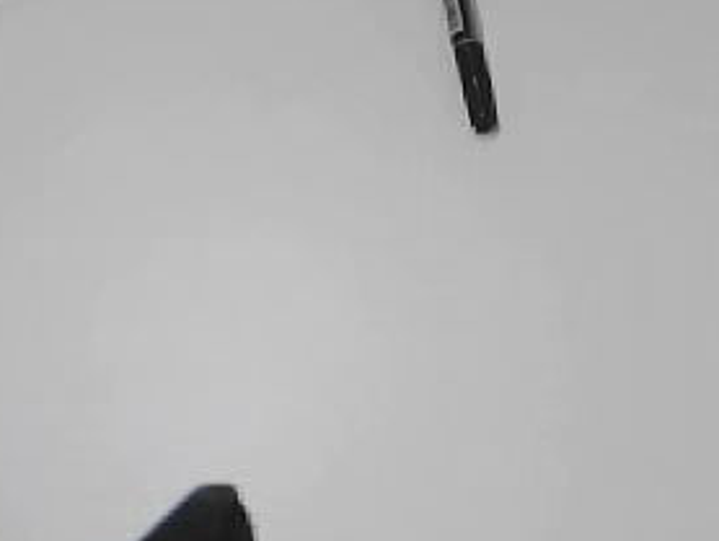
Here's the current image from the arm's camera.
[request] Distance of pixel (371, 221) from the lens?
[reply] approximately 36.7 cm
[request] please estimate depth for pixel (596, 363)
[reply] approximately 34.1 cm
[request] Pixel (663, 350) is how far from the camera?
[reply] approximately 34.1 cm
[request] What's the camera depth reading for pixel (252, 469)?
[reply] approximately 33.7 cm
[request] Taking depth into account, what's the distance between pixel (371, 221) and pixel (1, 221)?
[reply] approximately 10.3 cm
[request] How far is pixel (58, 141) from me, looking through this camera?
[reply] approximately 38.8 cm
